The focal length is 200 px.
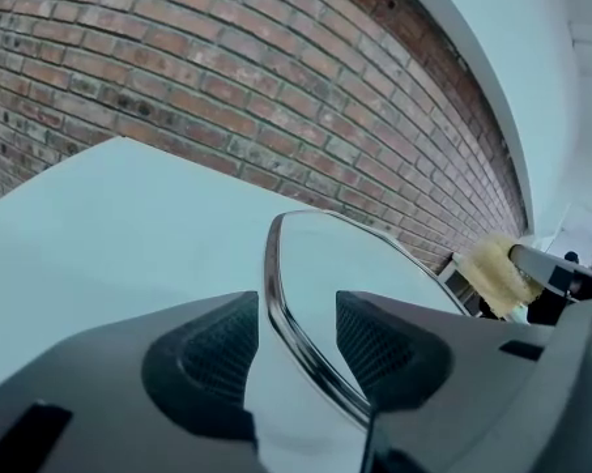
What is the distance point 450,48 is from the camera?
375mm

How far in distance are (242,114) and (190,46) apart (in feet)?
0.679

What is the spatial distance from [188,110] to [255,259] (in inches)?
15.76

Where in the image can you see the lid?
(282,294)

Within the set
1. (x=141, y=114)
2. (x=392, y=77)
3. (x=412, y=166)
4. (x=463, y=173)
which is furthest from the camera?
(x=463, y=173)

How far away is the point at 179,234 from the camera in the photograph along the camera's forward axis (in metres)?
0.208

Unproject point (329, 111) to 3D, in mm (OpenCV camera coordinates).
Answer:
(93, -329, 452)

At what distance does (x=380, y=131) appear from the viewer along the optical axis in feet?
1.702

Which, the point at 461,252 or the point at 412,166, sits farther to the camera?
the point at 461,252

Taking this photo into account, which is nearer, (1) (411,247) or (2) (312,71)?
(2) (312,71)

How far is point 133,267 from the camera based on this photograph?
0.147m

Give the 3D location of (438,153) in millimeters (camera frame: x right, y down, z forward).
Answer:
(562, -302, 625)

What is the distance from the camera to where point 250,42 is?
30.7 centimetres

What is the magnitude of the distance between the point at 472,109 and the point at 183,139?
1056mm

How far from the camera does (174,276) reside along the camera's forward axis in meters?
0.167

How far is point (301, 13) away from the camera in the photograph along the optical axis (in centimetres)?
28.2

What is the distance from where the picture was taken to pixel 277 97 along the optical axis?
403 millimetres

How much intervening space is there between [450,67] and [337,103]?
0.482m
